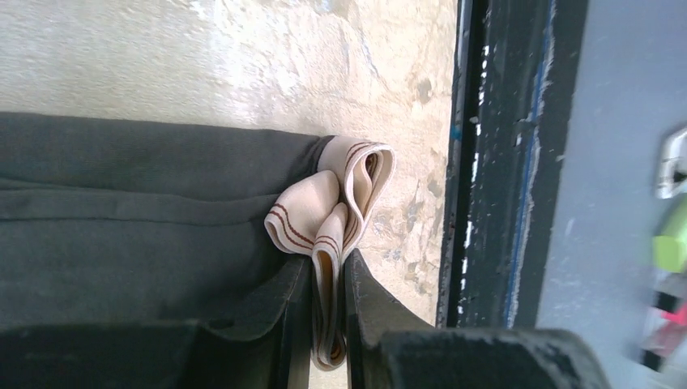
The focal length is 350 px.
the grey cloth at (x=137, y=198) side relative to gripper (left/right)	Left.
